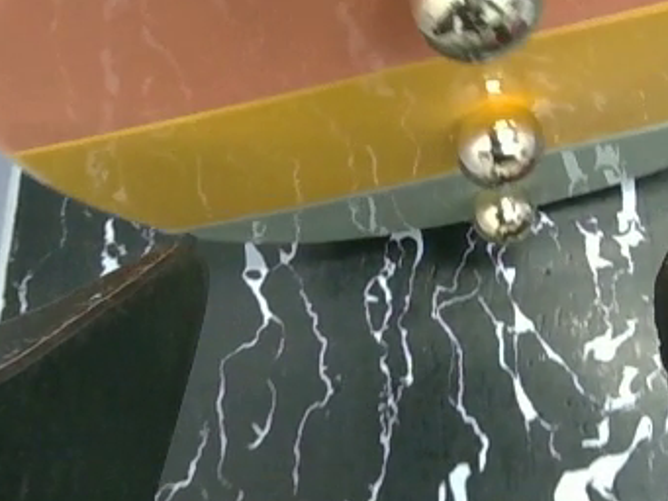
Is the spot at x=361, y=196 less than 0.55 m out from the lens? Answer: Yes
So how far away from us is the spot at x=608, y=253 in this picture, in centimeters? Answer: 30.6
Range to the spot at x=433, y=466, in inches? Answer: 12.2
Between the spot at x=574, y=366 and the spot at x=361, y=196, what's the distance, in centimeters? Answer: 13.2
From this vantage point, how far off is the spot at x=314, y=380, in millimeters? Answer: 328
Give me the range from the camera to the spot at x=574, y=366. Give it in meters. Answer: 0.303
